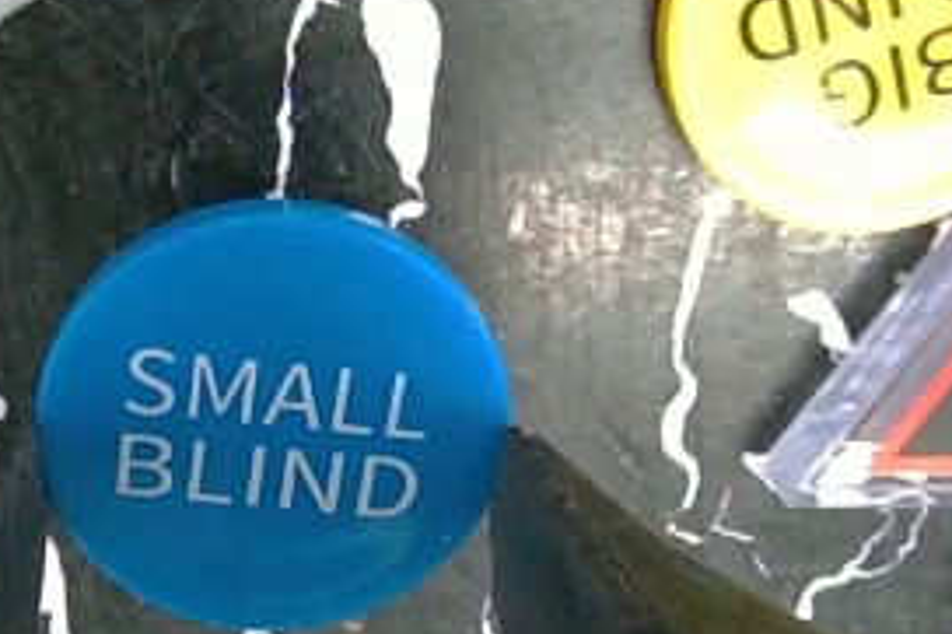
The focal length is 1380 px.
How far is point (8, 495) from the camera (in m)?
0.129
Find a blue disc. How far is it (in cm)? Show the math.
Position in the image: (278, 408)
Edges: (40, 415), (509, 415)
Span in pixels = 509 − 40 = 469 px
Physical span ≈ 4.9 cm
Depth = focal length × physical span / span in pixels = 1380 × 4.9 / 469 = 14.4 cm
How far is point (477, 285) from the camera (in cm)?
17.2
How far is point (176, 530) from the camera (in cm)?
14.6
